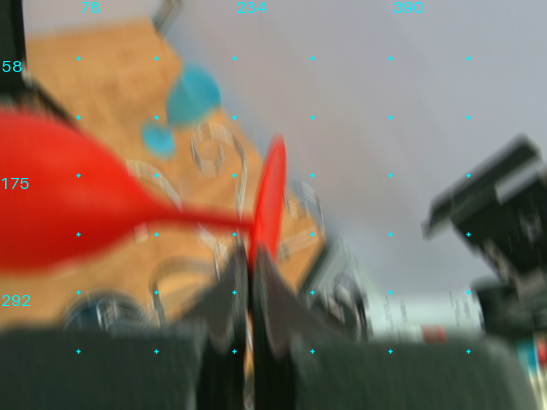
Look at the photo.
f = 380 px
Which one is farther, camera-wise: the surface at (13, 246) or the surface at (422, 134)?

surface at (422, 134)

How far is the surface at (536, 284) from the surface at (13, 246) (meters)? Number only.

0.398

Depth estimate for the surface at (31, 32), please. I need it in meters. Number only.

0.649

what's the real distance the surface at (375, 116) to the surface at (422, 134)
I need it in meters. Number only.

0.107

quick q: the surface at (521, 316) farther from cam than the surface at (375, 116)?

No.

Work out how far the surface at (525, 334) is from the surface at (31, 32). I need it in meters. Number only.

0.996

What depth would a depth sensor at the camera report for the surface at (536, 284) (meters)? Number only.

0.345

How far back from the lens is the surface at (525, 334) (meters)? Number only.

0.626

